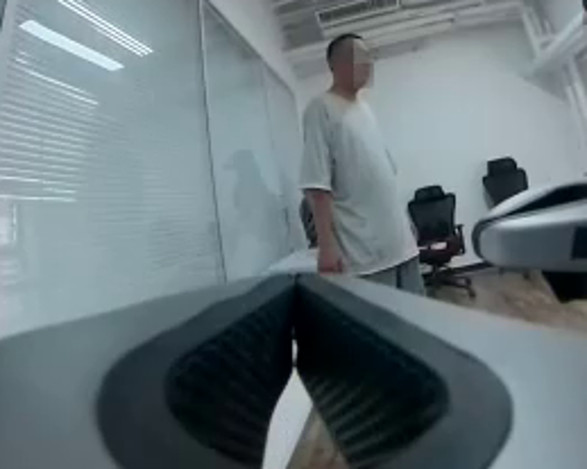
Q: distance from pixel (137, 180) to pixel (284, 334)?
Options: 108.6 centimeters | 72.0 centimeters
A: 108.6 centimeters
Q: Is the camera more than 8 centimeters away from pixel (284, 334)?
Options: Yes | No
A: Yes
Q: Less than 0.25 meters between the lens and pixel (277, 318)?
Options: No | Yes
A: Yes
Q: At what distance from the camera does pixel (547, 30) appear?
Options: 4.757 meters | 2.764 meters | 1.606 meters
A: 2.764 meters
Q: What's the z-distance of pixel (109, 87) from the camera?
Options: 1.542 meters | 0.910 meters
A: 0.910 meters
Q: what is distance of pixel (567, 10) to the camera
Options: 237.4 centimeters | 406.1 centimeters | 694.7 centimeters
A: 237.4 centimeters
